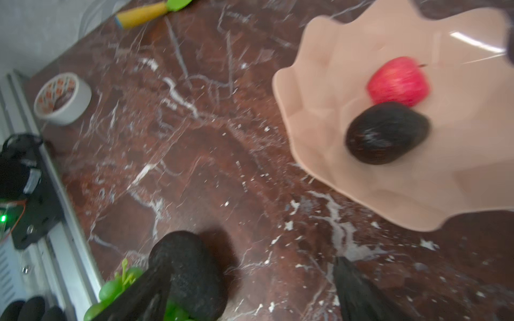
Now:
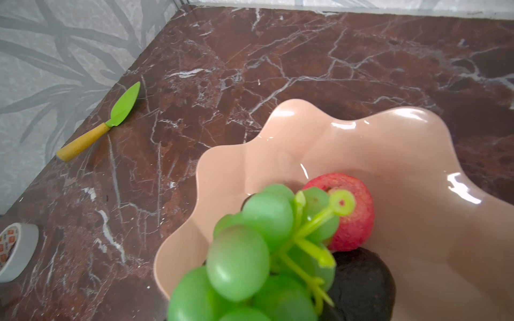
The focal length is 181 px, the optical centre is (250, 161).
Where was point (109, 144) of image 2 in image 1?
[167, 25]
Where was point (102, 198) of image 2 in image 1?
[165, 68]
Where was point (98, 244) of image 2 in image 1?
[166, 102]
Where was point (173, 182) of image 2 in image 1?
[244, 64]
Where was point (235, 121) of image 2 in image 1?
hidden
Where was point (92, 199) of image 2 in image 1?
[154, 68]
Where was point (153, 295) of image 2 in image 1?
[229, 139]
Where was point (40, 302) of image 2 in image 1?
[105, 140]
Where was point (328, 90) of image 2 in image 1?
hidden
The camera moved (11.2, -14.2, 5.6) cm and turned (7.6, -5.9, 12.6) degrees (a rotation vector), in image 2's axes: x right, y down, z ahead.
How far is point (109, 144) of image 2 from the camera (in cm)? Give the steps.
In image 1: (167, 25)
Lens distortion: small, but non-square pixels can throw off triangulation
Depth ≈ 37.5 cm
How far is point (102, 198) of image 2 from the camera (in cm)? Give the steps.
In image 1: (165, 68)
Lens distortion: small, but non-square pixels can throw off triangulation
Depth ≈ 31.9 cm
